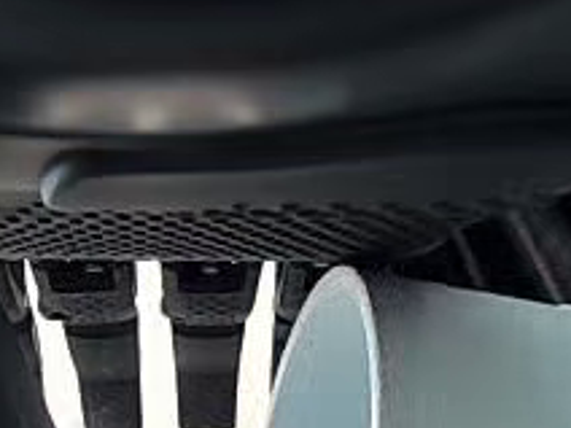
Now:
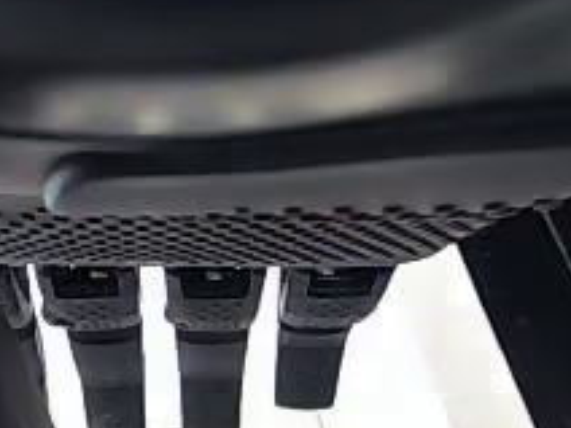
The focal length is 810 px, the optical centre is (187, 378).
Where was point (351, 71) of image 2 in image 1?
on the gripper
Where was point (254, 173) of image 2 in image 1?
on the gripper
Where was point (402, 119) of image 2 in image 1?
on the gripper
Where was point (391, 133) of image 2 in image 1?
on the gripper
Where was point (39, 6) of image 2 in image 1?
on the gripper
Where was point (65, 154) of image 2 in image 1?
on the gripper
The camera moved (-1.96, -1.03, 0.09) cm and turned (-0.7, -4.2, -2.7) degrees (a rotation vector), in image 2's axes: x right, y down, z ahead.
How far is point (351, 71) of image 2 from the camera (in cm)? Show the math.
Match in image 1: it moves with the camera, so can't triangulate
Estimated depth ≈ 5.1 cm
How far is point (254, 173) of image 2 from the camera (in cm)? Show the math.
Match in image 1: it moves with the camera, so can't triangulate
Estimated depth ≈ 5.9 cm
